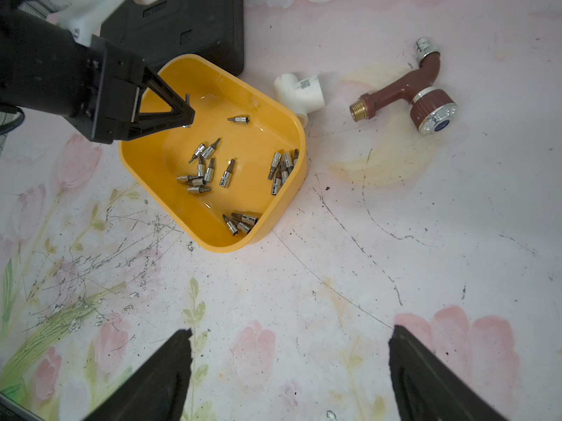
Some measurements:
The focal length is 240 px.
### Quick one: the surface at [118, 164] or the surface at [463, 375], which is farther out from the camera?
The surface at [118, 164].

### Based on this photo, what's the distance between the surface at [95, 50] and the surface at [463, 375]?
0.394 m.

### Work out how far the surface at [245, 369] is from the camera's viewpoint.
0.280 m.

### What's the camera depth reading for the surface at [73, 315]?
0.379 m.

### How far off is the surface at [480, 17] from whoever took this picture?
0.262 m.

